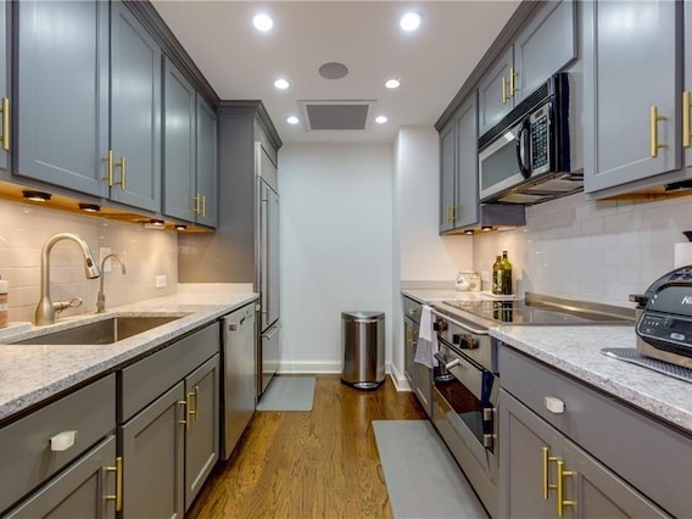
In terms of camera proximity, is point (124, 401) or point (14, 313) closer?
point (124, 401)

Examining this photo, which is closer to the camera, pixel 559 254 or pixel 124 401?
pixel 124 401

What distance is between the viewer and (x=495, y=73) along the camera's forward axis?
7.31 feet

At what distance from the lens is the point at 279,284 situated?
3.70m

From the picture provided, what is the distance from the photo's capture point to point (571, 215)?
2041mm

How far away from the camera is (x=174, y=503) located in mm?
1419

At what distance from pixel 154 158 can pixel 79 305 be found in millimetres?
833

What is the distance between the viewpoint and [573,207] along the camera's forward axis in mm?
2030

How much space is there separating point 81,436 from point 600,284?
2.14 metres

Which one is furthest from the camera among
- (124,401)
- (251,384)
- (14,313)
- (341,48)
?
(251,384)

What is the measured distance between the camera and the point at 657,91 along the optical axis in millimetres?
1096

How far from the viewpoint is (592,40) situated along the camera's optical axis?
53.6 inches

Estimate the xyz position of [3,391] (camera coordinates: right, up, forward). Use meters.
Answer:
(-0.70, -0.27, 0.71)

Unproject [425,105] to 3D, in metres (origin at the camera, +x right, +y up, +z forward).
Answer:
(0.64, 1.25, 2.95)

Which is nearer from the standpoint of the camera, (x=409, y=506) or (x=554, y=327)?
(x=554, y=327)

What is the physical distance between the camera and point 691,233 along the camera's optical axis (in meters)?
1.25

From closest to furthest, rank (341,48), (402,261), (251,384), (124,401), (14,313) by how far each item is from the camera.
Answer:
1. (124,401)
2. (14,313)
3. (341,48)
4. (251,384)
5. (402,261)

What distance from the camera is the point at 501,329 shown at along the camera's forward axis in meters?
1.44

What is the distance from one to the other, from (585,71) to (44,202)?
2.25 meters

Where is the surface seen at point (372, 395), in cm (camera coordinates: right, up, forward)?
(23, -120, 321)

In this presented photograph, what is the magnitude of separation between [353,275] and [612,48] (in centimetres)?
286

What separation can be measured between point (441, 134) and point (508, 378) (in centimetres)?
253

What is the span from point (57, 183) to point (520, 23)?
7.37 feet
